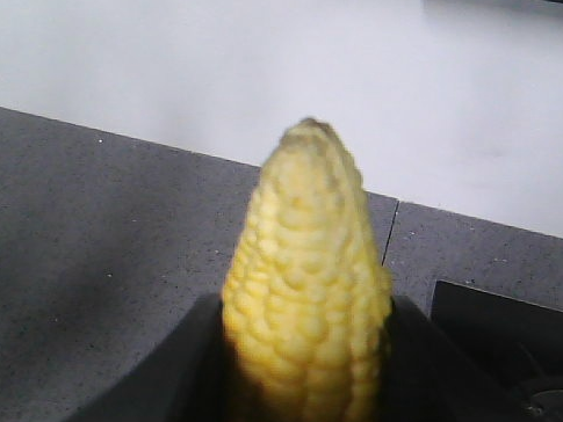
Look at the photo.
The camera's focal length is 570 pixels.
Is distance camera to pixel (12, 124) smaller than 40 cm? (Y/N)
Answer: N.
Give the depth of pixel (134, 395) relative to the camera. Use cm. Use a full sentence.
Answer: The depth of pixel (134, 395) is 8.0 cm.
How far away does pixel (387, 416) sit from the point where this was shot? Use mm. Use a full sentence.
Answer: The depth of pixel (387, 416) is 104 mm.
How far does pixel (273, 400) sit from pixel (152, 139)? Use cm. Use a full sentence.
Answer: The Euclidean distance from pixel (152, 139) to pixel (273, 400) measures 70.2 cm.
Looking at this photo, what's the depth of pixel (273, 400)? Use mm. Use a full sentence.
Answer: Pixel (273, 400) lies at roughly 101 mm from the camera.
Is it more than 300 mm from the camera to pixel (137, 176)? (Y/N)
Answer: Y.
